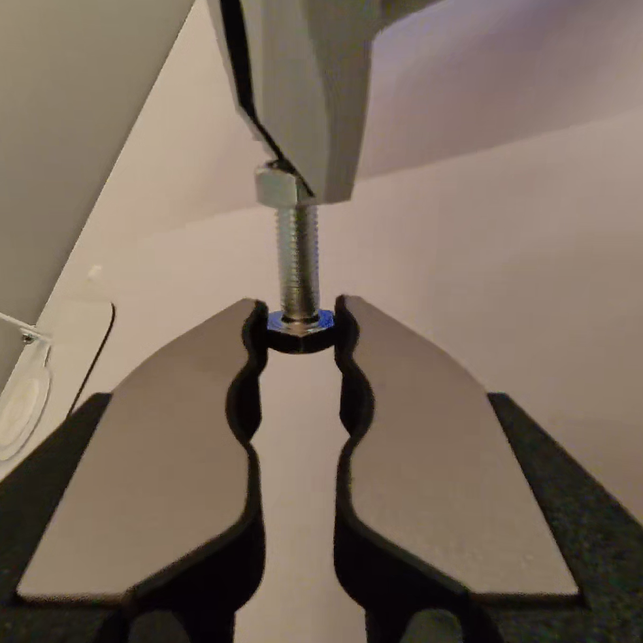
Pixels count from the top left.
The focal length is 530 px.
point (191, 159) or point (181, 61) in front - point (191, 159)
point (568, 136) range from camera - 8.2 in
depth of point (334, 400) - 8.8 in
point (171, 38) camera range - 26.9 in
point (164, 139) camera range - 21.0 in
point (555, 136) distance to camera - 8.4 in
